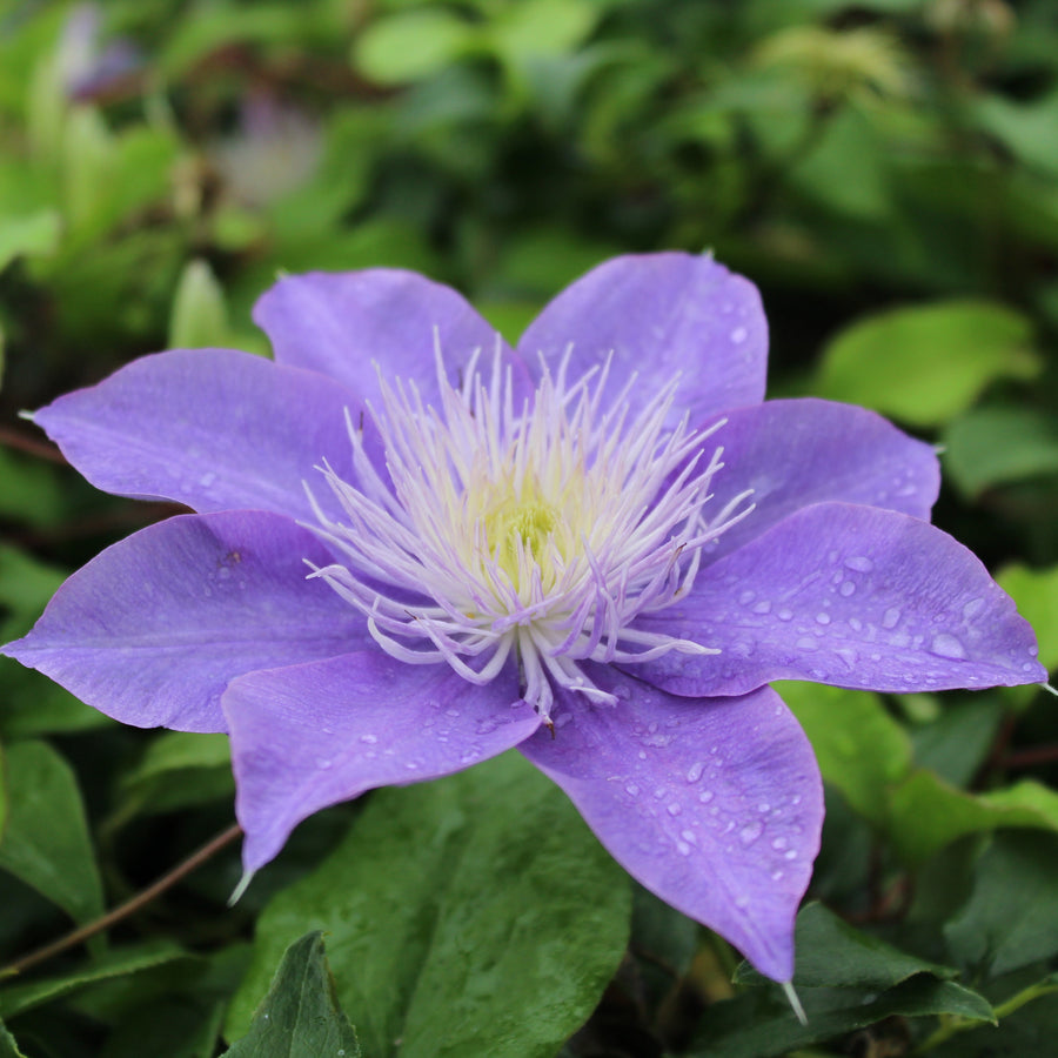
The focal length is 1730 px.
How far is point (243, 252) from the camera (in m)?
0.332
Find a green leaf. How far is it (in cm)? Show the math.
Pixel: (845, 957)
Opposite edges: (742, 964), (956, 971)
Apparent size = sqrt((956 - 742)**2 + (971 - 964)**2) = 214 px
True size ~ 2.3 cm
Distance = focal length * true size / apparent size = 1730 * 2.3 / 214 = 18.6 cm
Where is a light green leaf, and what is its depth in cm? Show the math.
Pixel: (928, 357)
Opposite edges: (817, 381), (1031, 341)
Apparent size = sqrt((1031 - 817)**2 + (381 - 341)**2) = 218 px
True size ~ 4.0 cm
Distance = focal length * true size / apparent size = 1730 * 4.0 / 218 = 31.7 cm
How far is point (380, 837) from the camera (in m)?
0.209
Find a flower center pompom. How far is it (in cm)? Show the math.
Pixel: (523, 528)
Opposite edges: (326, 538), (749, 510)
Apparent size = sqrt((749 - 326)**2 + (538 - 510)**2) = 424 px
True size ~ 4.9 cm
Distance = focal length * true size / apparent size = 1730 * 4.9 / 424 = 20.0 cm
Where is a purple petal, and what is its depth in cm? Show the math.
Pixel: (845, 613)
Opposite edges: (641, 620), (1015, 609)
Apparent size = sqrt((1015 - 641)**2 + (620 - 609)**2) = 374 px
True size ~ 4.0 cm
Distance = focal length * true size / apparent size = 1730 * 4.0 / 374 = 18.5 cm
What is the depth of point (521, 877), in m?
0.200
